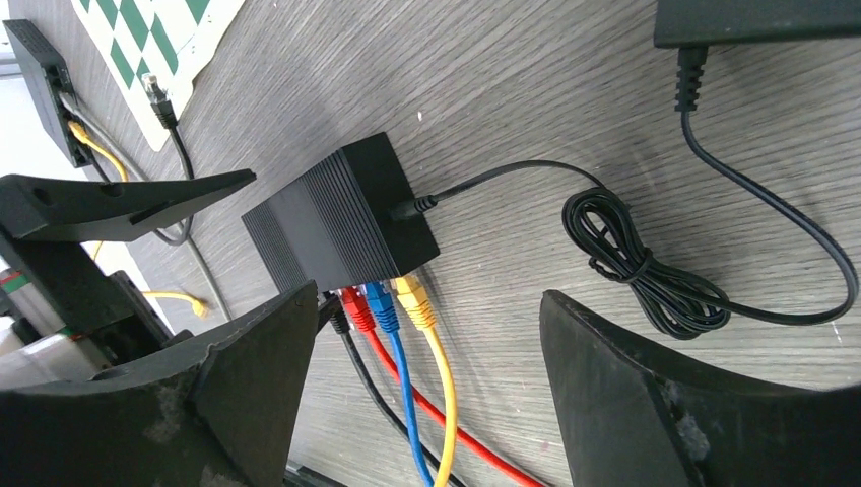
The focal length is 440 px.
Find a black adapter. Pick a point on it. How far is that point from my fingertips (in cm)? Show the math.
Where the fingertips would meet: pixel (424, 294), depth ~ 14.9 cm
Black adapter: pixel (330, 238), depth ~ 23.3 cm
Forward = object depth - fingertip depth = 23.3 - 14.9 = 8.4 cm
Right of the fingertips ~ -5.1 cm
Down from the fingertips ~ -2.0 cm
Total distance = sqrt(forward**2 + right**2 + down**2) = sqrt(8.4**2 + (-5.1)**2 + (-2.0)**2) = 10.0 cm
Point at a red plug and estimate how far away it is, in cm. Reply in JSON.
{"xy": [353, 301], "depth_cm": 26.4}
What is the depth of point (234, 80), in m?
0.284
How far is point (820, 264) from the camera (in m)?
0.121
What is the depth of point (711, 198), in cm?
13.2
